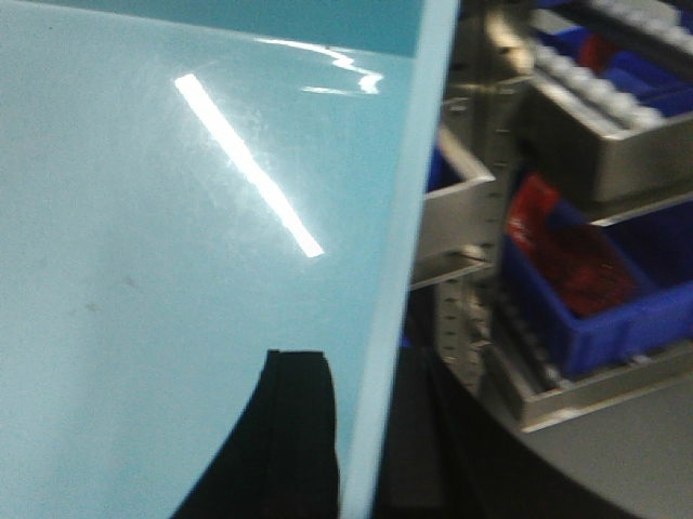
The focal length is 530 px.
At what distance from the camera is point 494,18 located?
0.480 meters

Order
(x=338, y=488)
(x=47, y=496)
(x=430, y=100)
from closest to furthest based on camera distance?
(x=338, y=488) < (x=430, y=100) < (x=47, y=496)

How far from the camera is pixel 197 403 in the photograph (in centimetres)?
18.6

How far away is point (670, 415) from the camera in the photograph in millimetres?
930

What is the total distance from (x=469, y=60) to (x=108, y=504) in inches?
18.46

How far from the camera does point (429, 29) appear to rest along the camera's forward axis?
0.151 metres

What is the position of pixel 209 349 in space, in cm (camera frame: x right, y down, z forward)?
(-4.7, 3.7, 18.6)

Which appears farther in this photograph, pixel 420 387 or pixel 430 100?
pixel 430 100

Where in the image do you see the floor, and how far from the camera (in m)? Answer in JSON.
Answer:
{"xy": [628, 466], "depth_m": 0.974}

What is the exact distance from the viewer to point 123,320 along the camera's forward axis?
0.187 meters

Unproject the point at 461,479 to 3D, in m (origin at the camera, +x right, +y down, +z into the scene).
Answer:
(0.015, 0.031, 0.071)

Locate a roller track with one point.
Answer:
(585, 76)

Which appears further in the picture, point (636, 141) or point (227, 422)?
point (636, 141)

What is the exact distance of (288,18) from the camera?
0.654ft

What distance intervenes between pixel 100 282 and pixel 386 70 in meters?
0.133

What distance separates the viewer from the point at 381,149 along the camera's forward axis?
0.209 meters

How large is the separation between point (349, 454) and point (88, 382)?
0.420ft

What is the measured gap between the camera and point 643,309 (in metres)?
0.812

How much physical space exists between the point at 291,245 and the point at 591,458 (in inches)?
37.83
